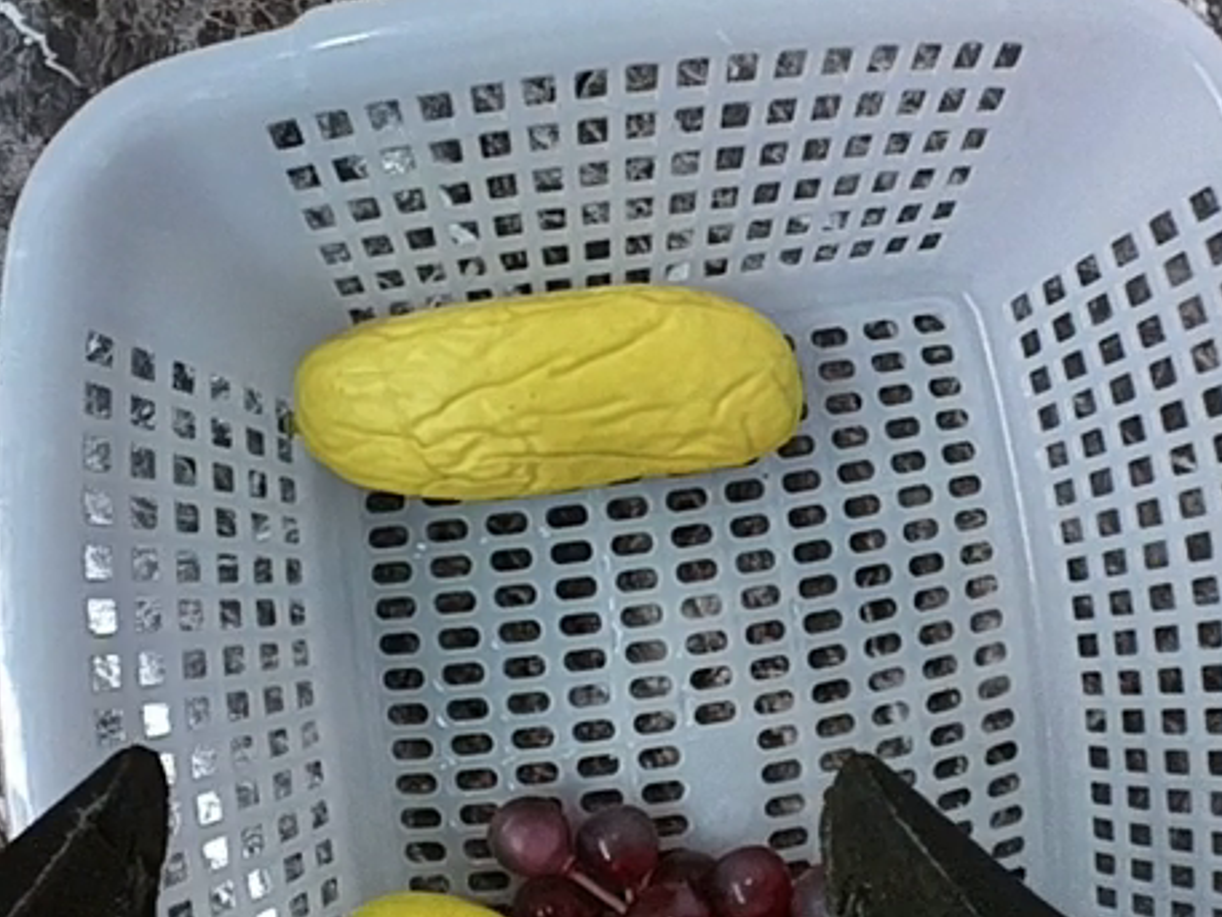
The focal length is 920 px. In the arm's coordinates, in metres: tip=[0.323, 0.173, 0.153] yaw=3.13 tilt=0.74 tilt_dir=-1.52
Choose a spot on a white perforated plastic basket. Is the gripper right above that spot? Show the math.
White perforated plastic basket: pixel (1044, 560)
Going straight down, the gripper lands at: (532, 700)
Error right in the picture: about 0.143 m
Error up in the picture: about 0.029 m
Picture right, in the arm's axes = (cos(yaw), sin(yaw)) = (cos(3.13), sin(3.13)) = (-1.000, 0.012)
Picture up, in the arm's axes = (-sin(yaw), cos(yaw)) = (-0.012, -1.000)
Move = error right * picture right + error up * picture up = 0.143 * (-1.000, 0.012) + 0.029 * (-0.012, -1.000) = (-0.143, -0.027) m
New position = tip + move = (0.323, 0.173) + (-0.143, -0.027) = (0.180, 0.146) m
Length of the move = sqrt((-0.143)^2 + (-0.027)^2) = 0.146 m
Lined up (within 0.02 m)? 0.146 >= 0.02, so no
